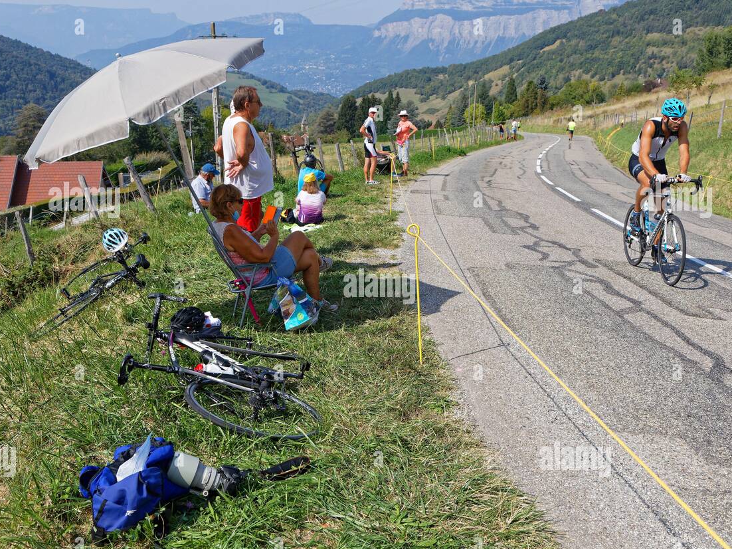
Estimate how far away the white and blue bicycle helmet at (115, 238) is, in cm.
574.2
